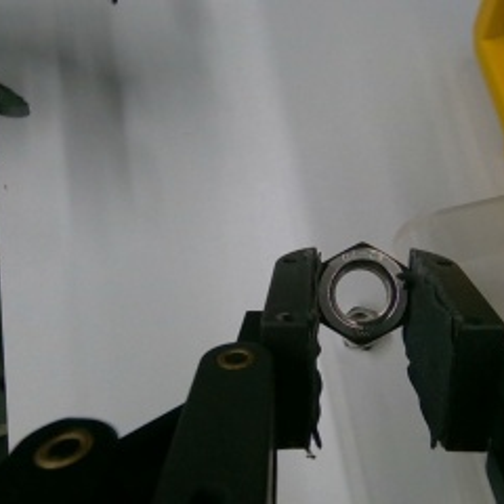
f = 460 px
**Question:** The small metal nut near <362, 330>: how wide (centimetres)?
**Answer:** The small metal nut near <362, 330>: about 1.9 centimetres.

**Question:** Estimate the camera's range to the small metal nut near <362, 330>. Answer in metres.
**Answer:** About 0.093 metres from the camera.

